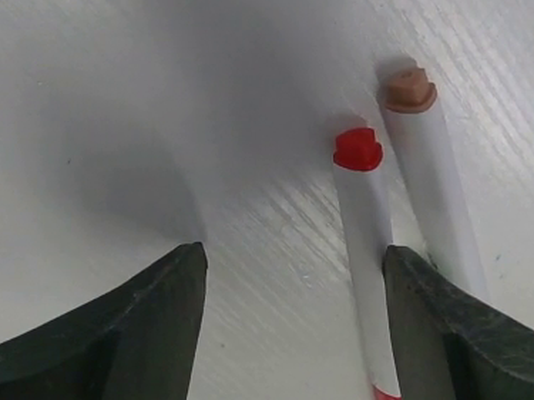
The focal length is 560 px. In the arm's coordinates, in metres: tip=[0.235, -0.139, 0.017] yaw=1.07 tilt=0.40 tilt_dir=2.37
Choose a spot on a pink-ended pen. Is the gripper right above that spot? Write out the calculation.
Pink-ended pen: at (359, 153)
Spot straight below the gripper: (290, 240)
Error right in the image: about 0.019 m
Error up in the image: about 0.028 m
Image right, in the arm's axes = (cos(yaw), sin(yaw)) = (cos(1.07), sin(1.07)) = (0.480, 0.877)
Image up, in the arm's axes = (-sin(yaw), cos(yaw)) = (-0.877, 0.480)
Move = error right * image right + error up * image up = 0.019 * (0.480, 0.877) + 0.028 * (-0.877, 0.480) = (-0.015, 0.030) m
Goal = tip + move = (0.235, -0.139) + (-0.015, 0.030) = (0.220, -0.109) m
Length of the move = sqrt((-0.015)^2 + 0.030^2) = 0.034 m
Lined up (within 0.02 m)? 0.034 >= 0.02, so no
